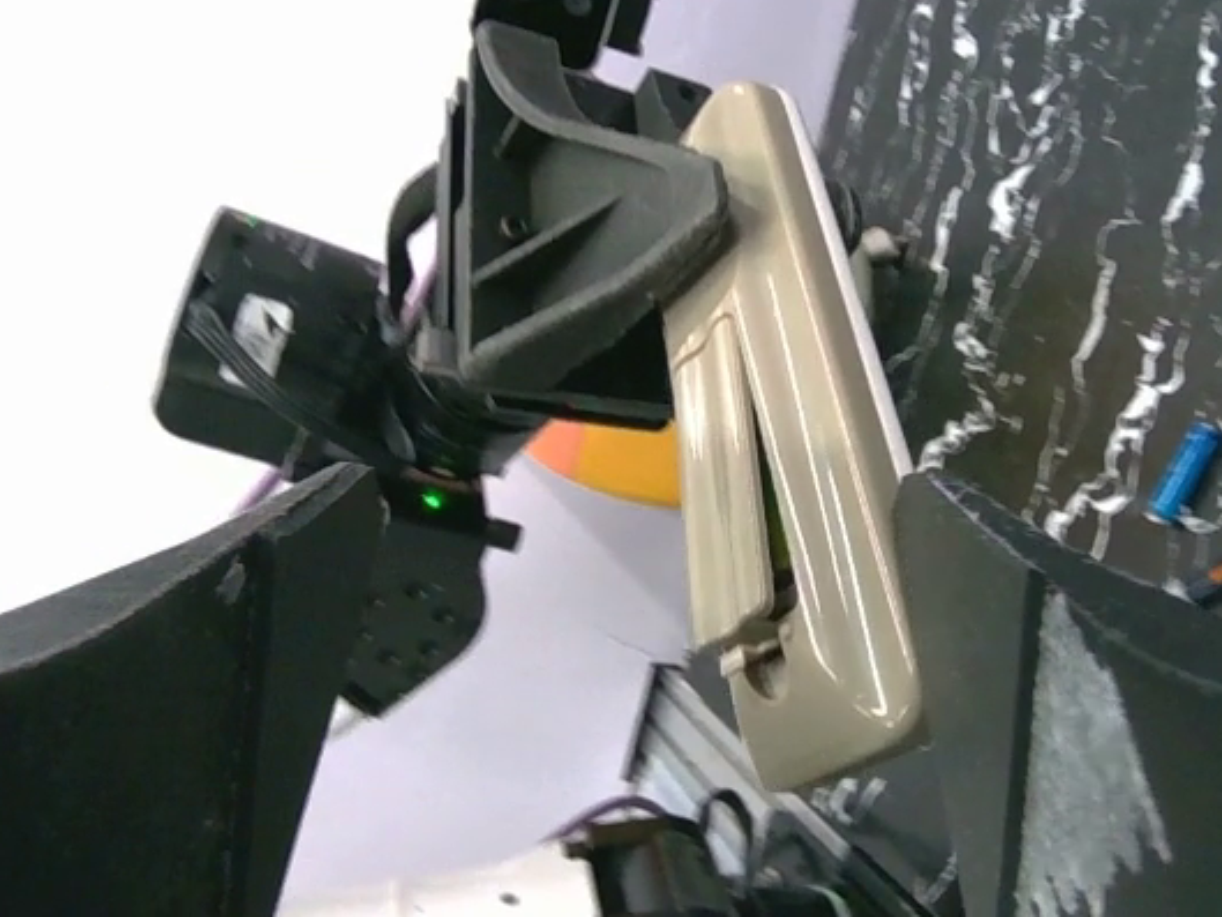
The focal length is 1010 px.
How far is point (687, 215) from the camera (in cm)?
18.4
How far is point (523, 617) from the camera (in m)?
0.761
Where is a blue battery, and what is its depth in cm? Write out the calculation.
Location: (1202, 444)
Edge pixels: (1160, 522), (1214, 425)
Size in pixels = √((1214 − 1160)² + (522 − 425)²) = 111 px
Real size ≈ 4.3 cm
Depth = focal length × real size / size in pixels = 1010 × 4.3 / 111 = 39.1 cm
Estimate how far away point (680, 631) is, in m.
0.805
